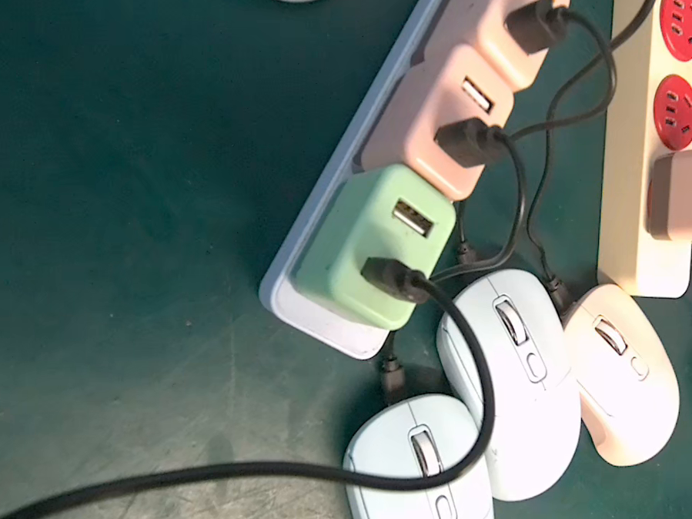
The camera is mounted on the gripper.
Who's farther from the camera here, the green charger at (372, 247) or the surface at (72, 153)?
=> The surface at (72, 153).
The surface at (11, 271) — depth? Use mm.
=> 185 millimetres.
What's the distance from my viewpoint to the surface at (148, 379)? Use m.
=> 0.197 metres.
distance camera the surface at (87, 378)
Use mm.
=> 192 millimetres.
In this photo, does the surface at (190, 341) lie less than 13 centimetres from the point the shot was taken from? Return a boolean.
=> False
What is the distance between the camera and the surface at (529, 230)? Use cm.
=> 24.3 centimetres.
